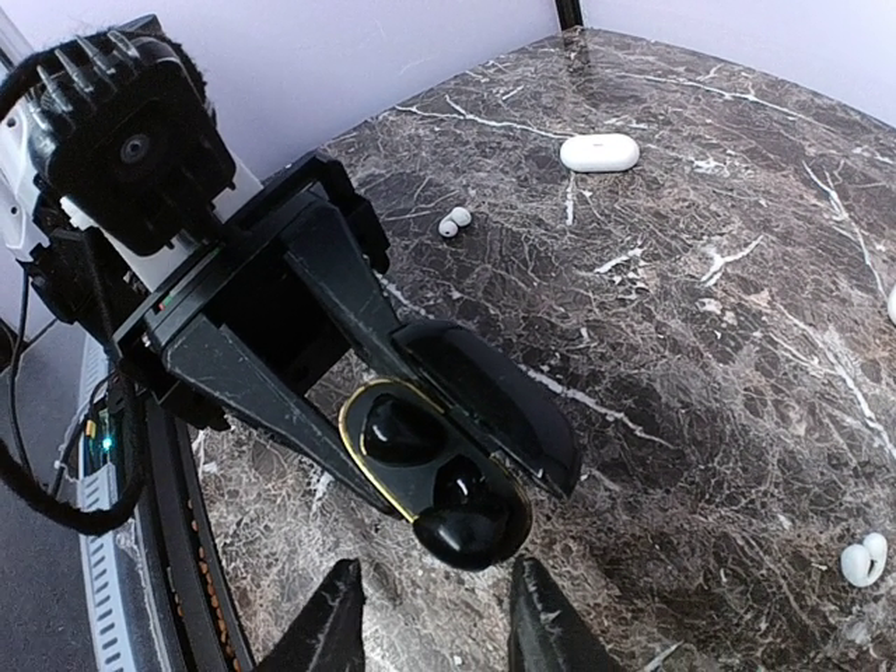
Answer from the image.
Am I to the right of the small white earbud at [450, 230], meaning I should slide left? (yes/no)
No
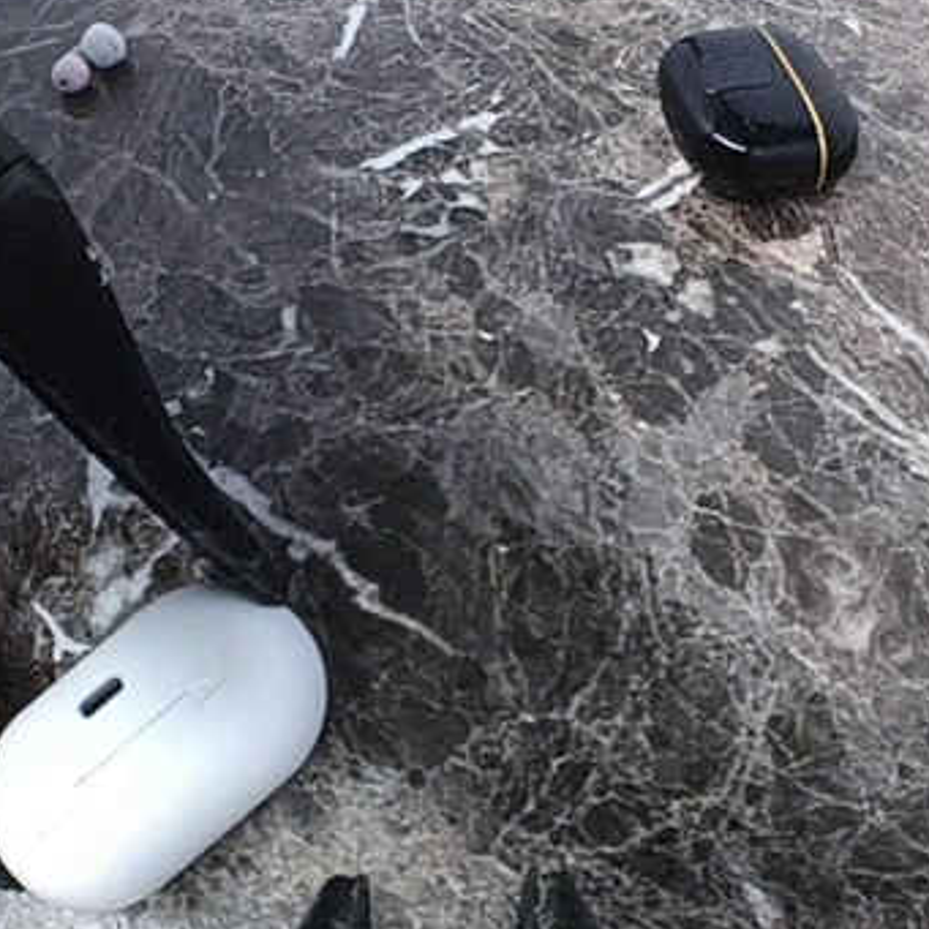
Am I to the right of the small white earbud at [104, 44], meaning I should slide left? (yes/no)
Yes
